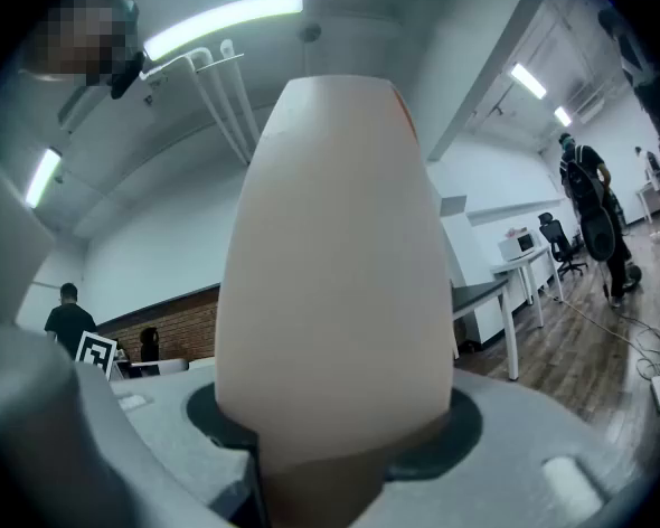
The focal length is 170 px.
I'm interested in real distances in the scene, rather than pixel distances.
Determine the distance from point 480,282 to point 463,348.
765 millimetres

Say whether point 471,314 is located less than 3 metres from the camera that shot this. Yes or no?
yes

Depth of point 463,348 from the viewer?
1476 millimetres

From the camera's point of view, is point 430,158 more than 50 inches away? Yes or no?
yes

